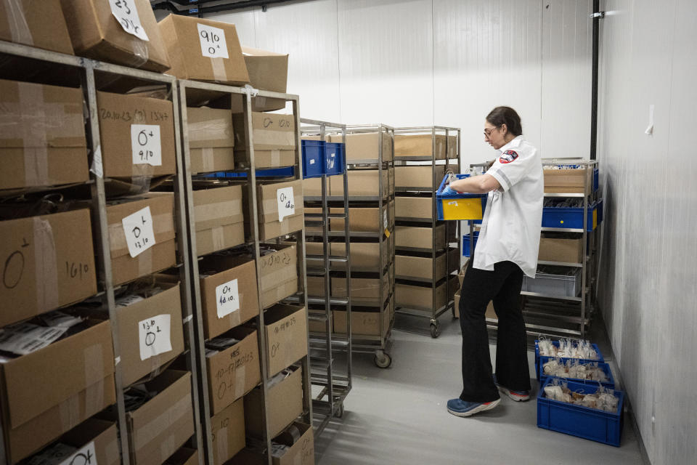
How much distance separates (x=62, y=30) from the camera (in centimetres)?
121

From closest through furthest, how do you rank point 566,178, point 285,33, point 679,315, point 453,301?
point 679,315 → point 566,178 → point 453,301 → point 285,33

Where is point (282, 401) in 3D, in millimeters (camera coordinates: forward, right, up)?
(2219, -294, -755)

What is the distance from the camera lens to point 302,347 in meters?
2.35

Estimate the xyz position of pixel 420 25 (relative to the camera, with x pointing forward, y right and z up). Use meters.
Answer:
(5.43, 0.79, 2.26)

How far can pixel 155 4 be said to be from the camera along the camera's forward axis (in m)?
5.86

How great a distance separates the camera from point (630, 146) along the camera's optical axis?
2.97 metres

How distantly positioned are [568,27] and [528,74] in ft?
1.81

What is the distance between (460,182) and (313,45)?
381 centimetres

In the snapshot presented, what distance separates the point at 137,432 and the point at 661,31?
2.56m

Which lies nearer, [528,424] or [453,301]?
[528,424]

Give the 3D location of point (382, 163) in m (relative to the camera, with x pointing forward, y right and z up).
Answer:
(3.91, 0.27, 0.55)

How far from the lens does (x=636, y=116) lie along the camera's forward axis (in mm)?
2787

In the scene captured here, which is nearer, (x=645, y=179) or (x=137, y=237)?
(x=137, y=237)

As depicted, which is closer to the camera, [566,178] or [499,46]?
[566,178]

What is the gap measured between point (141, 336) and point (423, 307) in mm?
3158

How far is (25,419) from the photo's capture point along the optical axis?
3.62 ft

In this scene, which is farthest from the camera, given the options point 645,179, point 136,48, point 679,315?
point 645,179

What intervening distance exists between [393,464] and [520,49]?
14.1 feet

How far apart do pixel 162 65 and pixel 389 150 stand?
8.33 ft

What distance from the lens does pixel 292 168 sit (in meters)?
2.70

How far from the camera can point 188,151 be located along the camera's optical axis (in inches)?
65.9

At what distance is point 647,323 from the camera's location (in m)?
2.40
